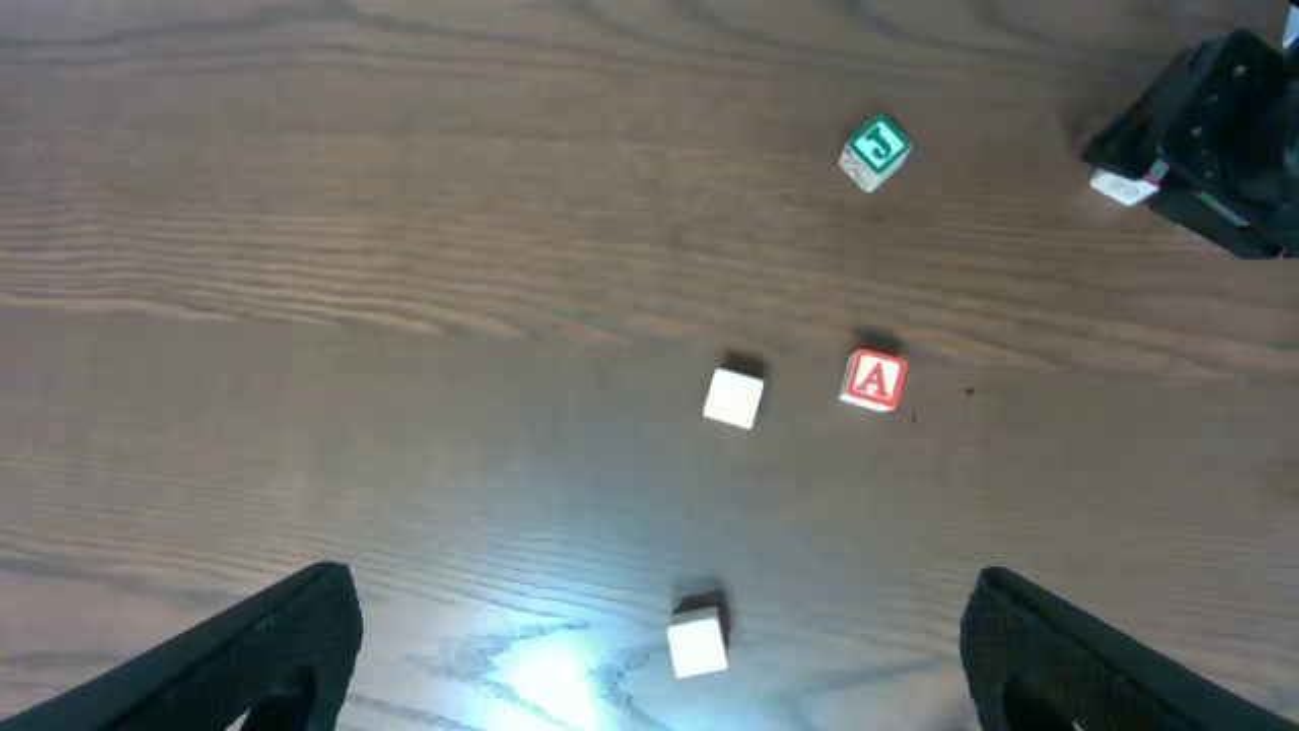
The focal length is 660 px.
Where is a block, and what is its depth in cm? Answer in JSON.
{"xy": [877, 149], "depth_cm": 40.8}
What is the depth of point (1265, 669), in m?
0.376
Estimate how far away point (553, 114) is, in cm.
46.8
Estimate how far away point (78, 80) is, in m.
0.517
